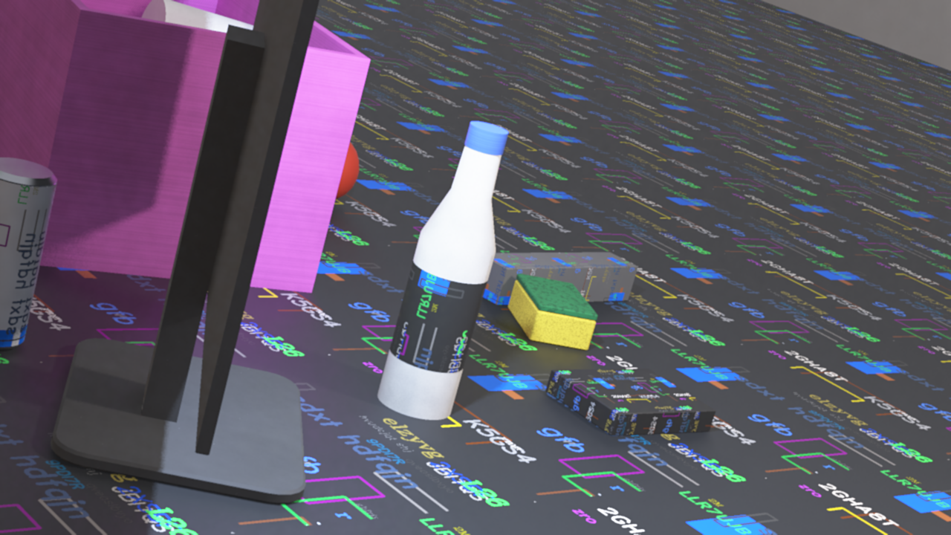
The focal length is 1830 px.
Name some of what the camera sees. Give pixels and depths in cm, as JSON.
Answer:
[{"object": "monitor", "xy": [220, 265], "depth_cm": 118.1}]

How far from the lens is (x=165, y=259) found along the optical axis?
5.189ft

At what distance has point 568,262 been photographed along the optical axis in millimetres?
1840

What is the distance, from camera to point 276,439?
1287 mm

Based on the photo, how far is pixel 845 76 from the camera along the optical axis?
13.901ft

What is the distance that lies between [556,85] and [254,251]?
2.12 metres

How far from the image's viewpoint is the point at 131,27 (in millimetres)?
1494

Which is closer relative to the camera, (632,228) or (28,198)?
(28,198)

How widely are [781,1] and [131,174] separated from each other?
4110 millimetres

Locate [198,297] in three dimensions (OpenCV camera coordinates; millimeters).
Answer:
(-188, 20, 1243)

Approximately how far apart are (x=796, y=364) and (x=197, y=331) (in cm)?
79.2

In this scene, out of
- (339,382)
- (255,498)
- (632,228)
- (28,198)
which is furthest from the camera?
(632,228)

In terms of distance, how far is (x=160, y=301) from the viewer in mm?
1527

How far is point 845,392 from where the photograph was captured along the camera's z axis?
1800 mm

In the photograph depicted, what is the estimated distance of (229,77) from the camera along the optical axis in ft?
3.94

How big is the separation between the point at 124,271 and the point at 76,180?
95 millimetres

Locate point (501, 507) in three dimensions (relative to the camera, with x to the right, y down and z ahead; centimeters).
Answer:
(1.9, 17.1, 130.2)
